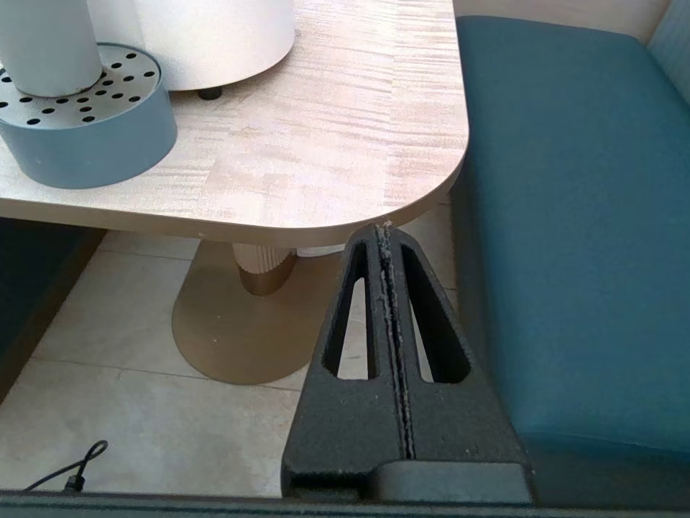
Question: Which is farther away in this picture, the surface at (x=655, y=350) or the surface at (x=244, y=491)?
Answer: The surface at (x=244, y=491)

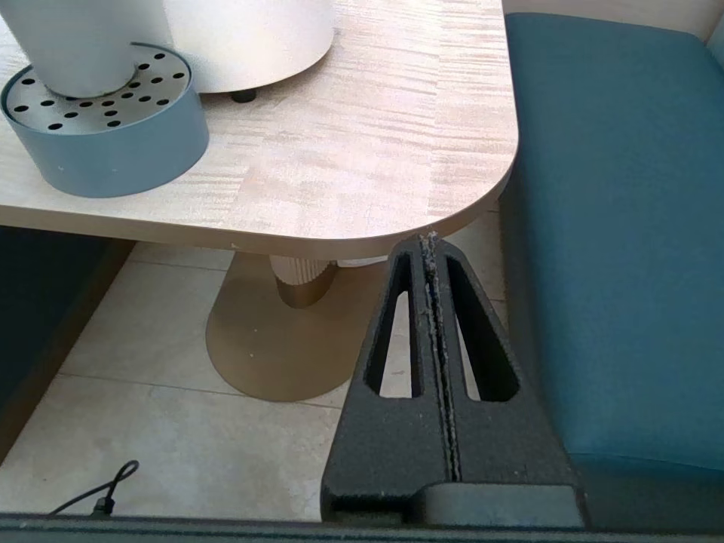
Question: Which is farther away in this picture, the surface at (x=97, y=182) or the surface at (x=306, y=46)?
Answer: The surface at (x=306, y=46)

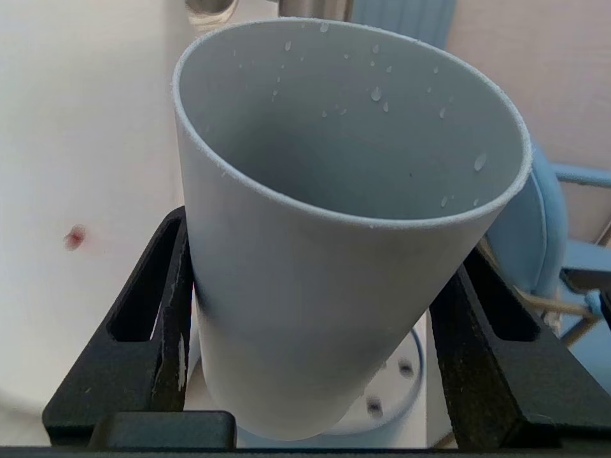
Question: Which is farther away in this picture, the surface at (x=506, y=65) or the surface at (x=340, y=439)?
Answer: The surface at (x=506, y=65)

